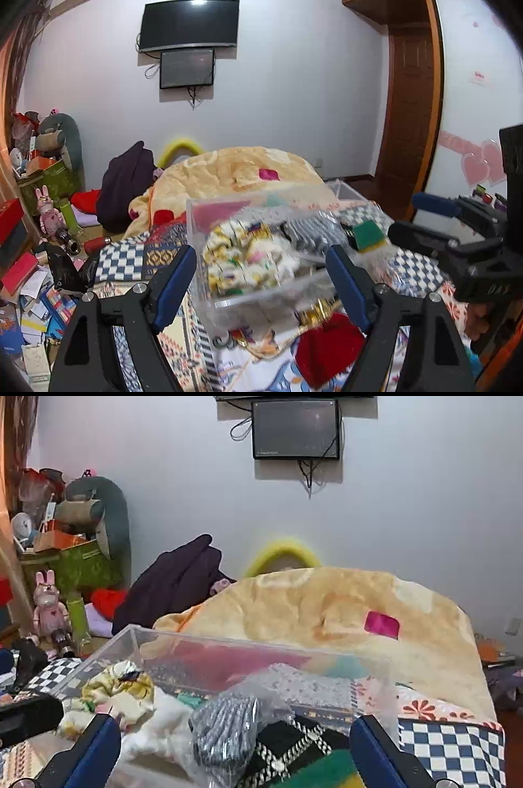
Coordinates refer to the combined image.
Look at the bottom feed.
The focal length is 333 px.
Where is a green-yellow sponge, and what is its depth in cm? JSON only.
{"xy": [321, 786], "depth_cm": 16.0}
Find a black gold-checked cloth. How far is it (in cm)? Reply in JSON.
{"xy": [291, 751], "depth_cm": 21.1}
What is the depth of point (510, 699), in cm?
105.1
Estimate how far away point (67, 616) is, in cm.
108.3
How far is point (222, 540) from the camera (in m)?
1.668
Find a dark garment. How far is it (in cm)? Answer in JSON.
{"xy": [178, 585], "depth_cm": 94.3}
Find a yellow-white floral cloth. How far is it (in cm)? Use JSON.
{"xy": [120, 692], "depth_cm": 22.8}
